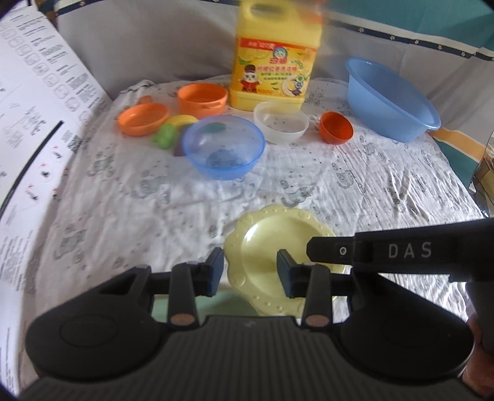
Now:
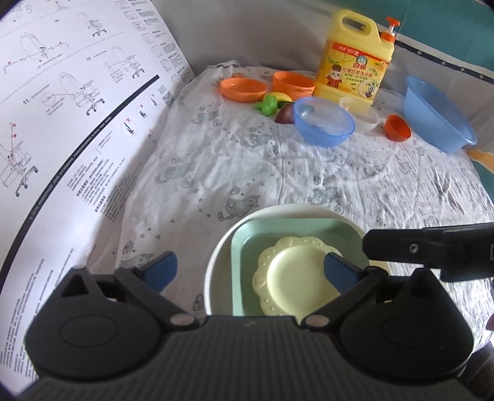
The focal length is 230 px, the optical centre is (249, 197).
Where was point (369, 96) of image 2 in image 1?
[297, 93]
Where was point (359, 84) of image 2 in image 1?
[282, 82]
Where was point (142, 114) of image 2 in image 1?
[45, 174]
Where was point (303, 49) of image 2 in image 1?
[220, 51]
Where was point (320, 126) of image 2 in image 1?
[229, 148]
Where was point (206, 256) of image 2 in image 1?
hidden
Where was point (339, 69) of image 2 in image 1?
[253, 70]
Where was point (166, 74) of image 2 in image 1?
[73, 115]
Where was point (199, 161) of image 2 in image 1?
[89, 227]
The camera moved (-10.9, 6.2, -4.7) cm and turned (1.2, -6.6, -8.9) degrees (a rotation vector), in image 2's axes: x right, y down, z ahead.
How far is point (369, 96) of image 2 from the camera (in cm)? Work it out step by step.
Same point in image 1: (297, 93)
Lens distortion: too large to triangulate
Depth ≈ 43.8 cm
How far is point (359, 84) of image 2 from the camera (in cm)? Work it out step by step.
Same point in image 1: (282, 82)
Lens distortion: too large to triangulate
Depth ≈ 41.9 cm
